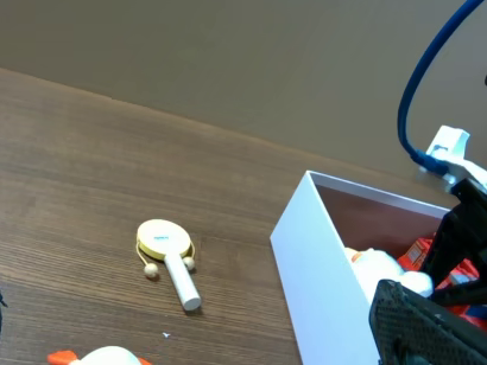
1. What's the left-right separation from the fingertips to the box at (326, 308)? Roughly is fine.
About 10cm to the right.
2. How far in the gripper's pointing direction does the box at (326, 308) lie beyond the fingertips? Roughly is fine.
The box at (326, 308) is 13cm ahead.
